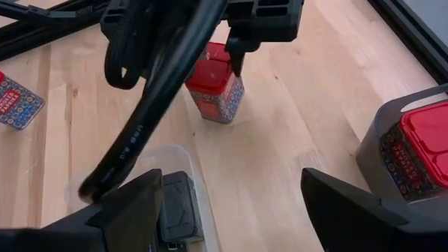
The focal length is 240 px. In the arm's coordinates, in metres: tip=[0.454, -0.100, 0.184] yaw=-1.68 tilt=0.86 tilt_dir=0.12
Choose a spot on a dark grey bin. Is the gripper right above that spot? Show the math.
Dark grey bin: pixel (375, 154)
Spot straight below the gripper: (262, 225)
Offset right in the image ≈ 0.110 m
Offset up in the image ≈ 0.052 m
Image right, in the arm's axes = (cos(yaw), sin(yaw)) = (cos(-1.68), sin(-1.68)) = (-0.109, -0.994)
Image up, in the arm's axes = (-sin(yaw), cos(yaw)) = (0.994, -0.109)
Move = offset right × image right + offset up × image up = 0.110 × (-0.109, -0.994) + 0.052 × (0.994, -0.109) = (0.040, -0.115) m
Target = tip + move = (0.454, -0.100) + (0.040, -0.115) = (0.494, -0.215) m
Distance to move = √(0.040² + (-0.115)²) = 0.122 m
Lined up (within 0.02 m)? 0.122 ≥ 0.02, so no
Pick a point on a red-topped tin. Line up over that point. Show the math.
Red-topped tin: pixel (433, 139)
Spot straight below the gripper: (262, 225)
Offset right in the image ≈ 0.140 m
Offset up in the image ≈ 0.050 m
Image right, in the arm's axes = (cos(yaw), sin(yaw)) = (cos(-1.68), sin(-1.68)) = (-0.109, -0.994)
Image up, in the arm's axes = (-sin(yaw), cos(yaw)) = (0.994, -0.109)
Move = offset right × image right + offset up × image up = 0.140 × (-0.109, -0.994) + 0.050 × (0.994, -0.109) = (0.034, -0.145) m
Target = tip + move = (0.454, -0.100) + (0.034, -0.145) = (0.488, -0.245) m
Distance to move = √(0.034² + (-0.145)²) = 0.149 m
Lined up before moving (within 0.02 m)? 0.149 ≥ 0.02, so no
